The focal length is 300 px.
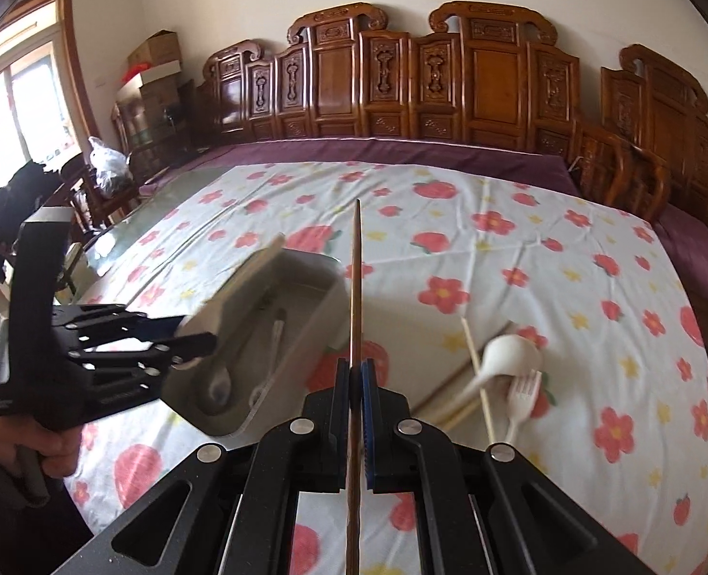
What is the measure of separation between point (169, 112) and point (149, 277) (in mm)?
1524

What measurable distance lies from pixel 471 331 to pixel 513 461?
23.6cm

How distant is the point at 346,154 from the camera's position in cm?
102.6

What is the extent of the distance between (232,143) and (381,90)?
983mm

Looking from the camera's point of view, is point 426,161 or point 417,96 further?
point 417,96

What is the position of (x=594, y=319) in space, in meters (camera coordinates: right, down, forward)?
(0.281, 0.035, 0.262)

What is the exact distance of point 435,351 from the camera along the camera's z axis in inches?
10.70

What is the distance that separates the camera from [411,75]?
0.986 meters

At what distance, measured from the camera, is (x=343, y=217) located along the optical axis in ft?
1.545

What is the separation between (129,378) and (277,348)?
18.5 cm

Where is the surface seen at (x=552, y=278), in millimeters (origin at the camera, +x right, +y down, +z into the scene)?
(252, -13, 317)

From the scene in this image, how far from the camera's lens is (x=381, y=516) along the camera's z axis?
171 mm

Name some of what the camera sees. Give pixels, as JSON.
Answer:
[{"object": "bag", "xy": [110, 163]}, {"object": "brown chopstick", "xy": [355, 284]}]

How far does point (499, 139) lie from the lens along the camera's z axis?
969 mm

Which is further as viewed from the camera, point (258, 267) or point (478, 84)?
point (478, 84)

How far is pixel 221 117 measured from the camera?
1.500 meters

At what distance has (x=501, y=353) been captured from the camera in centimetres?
23.0

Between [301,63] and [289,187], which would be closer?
[289,187]
